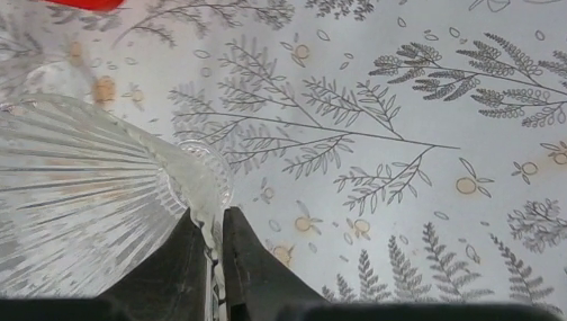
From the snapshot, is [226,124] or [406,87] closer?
[406,87]

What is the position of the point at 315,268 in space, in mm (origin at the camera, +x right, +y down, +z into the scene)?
(17, 62, 286)

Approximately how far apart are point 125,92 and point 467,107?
0.209m

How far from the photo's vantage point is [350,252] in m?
0.276

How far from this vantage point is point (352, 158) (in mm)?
268

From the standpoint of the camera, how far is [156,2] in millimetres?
299

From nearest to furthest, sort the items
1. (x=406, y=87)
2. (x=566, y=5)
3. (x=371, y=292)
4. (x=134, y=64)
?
(x=566, y=5), (x=406, y=87), (x=371, y=292), (x=134, y=64)

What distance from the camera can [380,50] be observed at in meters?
0.254

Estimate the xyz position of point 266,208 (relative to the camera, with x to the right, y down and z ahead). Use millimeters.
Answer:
(-11, 29, 292)

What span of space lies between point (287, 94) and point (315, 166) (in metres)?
0.043

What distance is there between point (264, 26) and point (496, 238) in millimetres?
161

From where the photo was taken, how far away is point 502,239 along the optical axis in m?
0.247

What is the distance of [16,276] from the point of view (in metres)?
0.153

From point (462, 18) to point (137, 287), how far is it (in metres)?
0.210

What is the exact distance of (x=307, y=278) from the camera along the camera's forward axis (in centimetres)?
28.8

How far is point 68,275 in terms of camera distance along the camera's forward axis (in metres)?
0.158

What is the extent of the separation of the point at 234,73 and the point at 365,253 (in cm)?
12.6

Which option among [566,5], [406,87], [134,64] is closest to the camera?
[566,5]

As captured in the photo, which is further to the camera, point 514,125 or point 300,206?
point 300,206

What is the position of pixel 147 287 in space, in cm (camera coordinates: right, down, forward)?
(-2.3, 2.2, 8.0)

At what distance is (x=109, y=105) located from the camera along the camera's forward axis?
0.326m

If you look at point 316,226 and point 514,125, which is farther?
point 316,226

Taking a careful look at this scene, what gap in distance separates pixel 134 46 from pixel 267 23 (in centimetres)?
9.6
